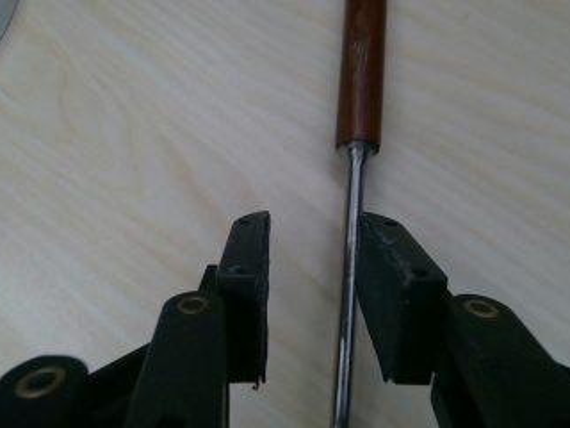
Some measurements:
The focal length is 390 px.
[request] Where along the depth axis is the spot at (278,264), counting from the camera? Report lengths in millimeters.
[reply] Approx. 151 mm.
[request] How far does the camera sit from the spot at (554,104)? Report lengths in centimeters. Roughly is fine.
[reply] Approx. 17 cm.
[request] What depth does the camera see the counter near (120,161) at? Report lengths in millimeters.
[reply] Approx. 162 mm.
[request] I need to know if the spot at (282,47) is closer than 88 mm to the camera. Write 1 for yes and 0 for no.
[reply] 0
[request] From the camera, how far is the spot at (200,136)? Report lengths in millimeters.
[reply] Approx. 164 mm.
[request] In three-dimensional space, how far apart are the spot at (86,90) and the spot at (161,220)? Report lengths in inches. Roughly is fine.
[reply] Approx. 3 in.
